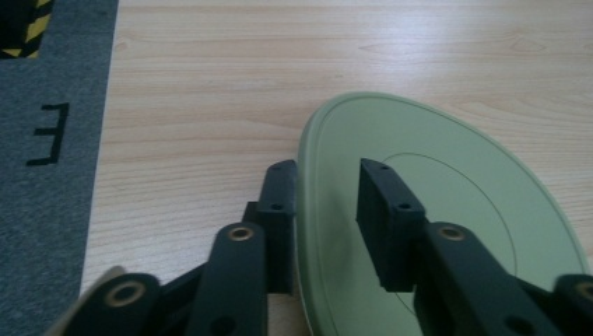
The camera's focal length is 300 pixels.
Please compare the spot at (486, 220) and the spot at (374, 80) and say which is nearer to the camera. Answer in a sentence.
Of the spot at (486, 220) and the spot at (374, 80), the one in front from the camera's view is the spot at (486, 220).
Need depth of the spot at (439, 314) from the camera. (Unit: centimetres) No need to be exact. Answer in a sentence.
Looking through the camera, the spot at (439, 314) is about 7 cm away.
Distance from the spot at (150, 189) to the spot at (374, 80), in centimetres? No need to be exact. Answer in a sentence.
The straight-line distance between the spot at (374, 80) and the spot at (150, 189) is 15 cm.
